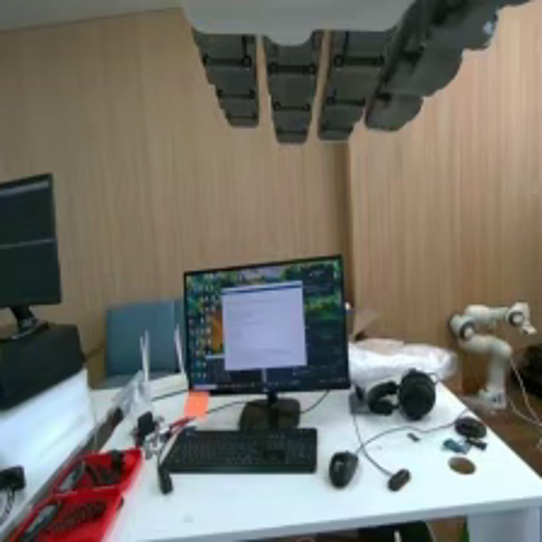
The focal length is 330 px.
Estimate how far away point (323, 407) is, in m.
1.149
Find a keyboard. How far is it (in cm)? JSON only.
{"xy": [240, 451], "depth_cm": 95.4}
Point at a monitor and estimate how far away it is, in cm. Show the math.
Pixel: (267, 325)
Edges: (187, 338), (344, 328)
Size in the image = √((344 - 187)² + (338 - 328)²) = 157 px
Real size ≈ 53.0 cm
Depth = focal length · real size / size in the image = 330 · 53.0 / 157 = 111.4 cm
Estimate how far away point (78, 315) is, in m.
2.706
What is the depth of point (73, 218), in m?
2.673
